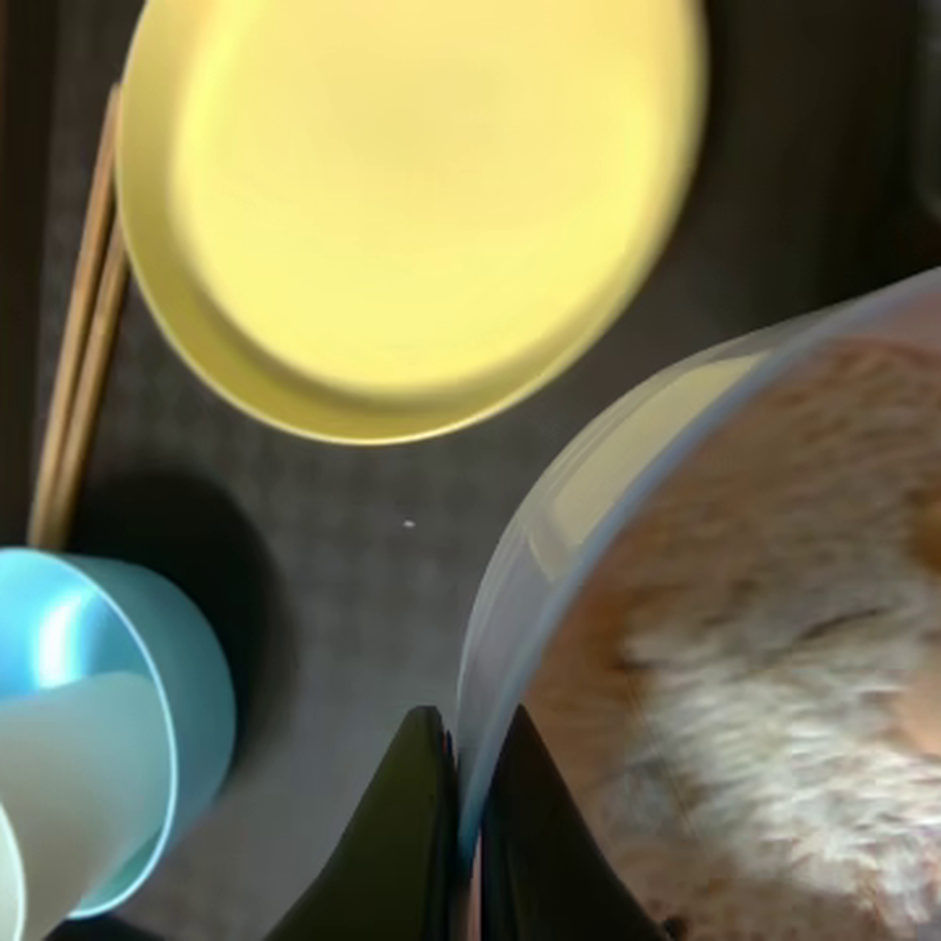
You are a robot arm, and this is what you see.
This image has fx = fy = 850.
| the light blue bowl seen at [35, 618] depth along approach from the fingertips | 7.5in |
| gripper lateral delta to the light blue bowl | 6.1in to the left |
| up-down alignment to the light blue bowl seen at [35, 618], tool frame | 4.4in down |
